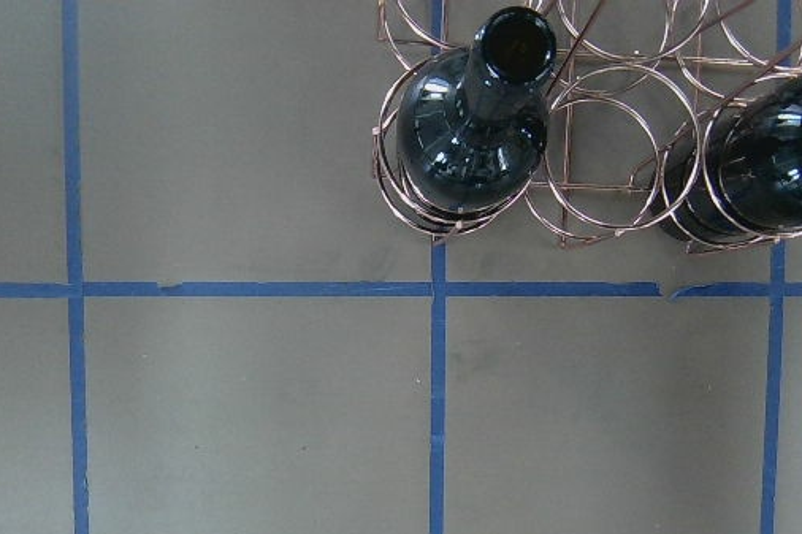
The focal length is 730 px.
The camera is 0.502 m above the work surface.
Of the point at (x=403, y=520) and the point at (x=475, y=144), the point at (x=475, y=144) is higher.
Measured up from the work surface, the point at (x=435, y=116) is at 0.175 m.
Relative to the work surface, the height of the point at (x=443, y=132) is 0.175 m.
